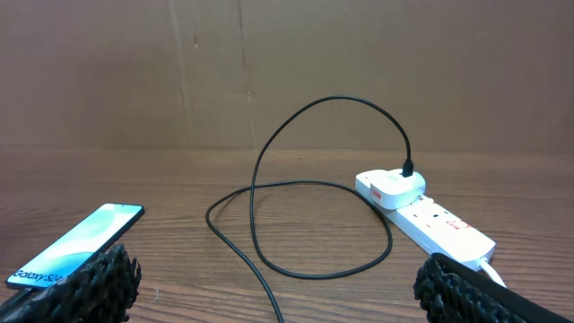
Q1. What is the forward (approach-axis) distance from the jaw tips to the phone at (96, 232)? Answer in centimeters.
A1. 24.7 centimeters.

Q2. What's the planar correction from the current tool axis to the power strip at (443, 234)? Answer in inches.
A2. 7.2 inches right, 5.8 inches down.

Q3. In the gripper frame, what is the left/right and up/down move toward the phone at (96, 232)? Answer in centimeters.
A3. 26.2 centimeters left, 18.5 centimeters down.

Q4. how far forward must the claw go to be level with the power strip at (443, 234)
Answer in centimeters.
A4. 20.0 centimeters.

